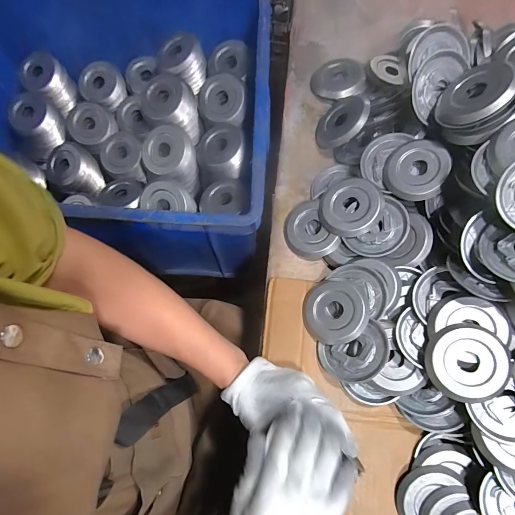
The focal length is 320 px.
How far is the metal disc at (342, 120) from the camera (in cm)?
47.9
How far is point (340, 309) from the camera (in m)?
0.406
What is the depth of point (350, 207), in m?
0.428
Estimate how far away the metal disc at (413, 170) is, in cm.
42.3
